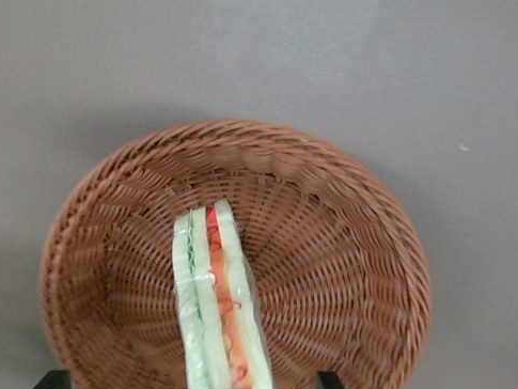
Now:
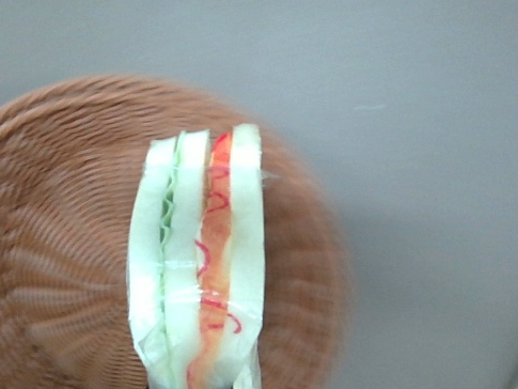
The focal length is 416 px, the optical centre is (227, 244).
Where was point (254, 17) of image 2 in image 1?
[368, 58]
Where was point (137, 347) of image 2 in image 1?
moved
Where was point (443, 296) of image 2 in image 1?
[510, 319]
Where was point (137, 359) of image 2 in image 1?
hidden
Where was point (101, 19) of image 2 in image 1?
[218, 52]
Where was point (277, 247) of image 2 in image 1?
[366, 272]
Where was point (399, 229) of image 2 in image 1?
[479, 259]
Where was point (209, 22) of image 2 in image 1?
[324, 61]
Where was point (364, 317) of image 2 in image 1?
[434, 333]
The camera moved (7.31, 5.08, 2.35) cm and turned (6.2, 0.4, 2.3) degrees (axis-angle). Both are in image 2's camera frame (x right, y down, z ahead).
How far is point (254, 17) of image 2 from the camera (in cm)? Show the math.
Match in image 1: (368, 58)
Lens distortion: small
With the camera's turn undone = (368, 58) rotated by (-6.2, -0.4, -2.3) degrees = (353, 105)
Disparity in x = 353 - 254 = 99 px
Pixels from centre = 353 - 227 = 126 px
Depth = (focal length * move right - pixels from centre * move ahead) / disparity = (416 * 7.31 - 126 * 2.35) / 99 = (3040.96 - 296.1) / 99 = 2744.86 / 99 = 27.7 cm
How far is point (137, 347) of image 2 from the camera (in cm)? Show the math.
Match in image 1: it moved, so can't triangulate
Estimated depth: about 12.6 cm
